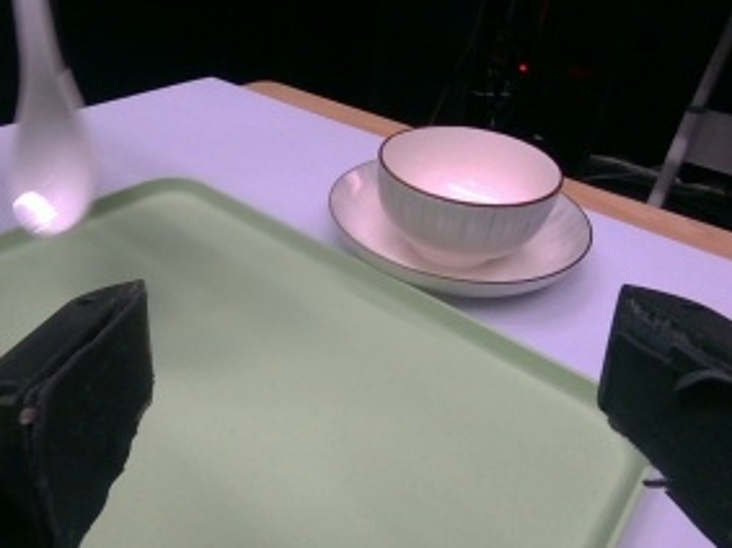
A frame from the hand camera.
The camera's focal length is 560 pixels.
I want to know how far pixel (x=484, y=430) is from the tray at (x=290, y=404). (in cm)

Roughly 9 cm in a straight line.

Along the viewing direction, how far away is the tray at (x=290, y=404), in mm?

Looks like 272 mm.

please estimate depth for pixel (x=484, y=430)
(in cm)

Looks like 27 cm.

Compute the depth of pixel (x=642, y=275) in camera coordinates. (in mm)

406 mm, roughly.

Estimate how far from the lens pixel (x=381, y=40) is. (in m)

Maybe 1.86 m.

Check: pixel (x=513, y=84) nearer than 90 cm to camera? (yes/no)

no

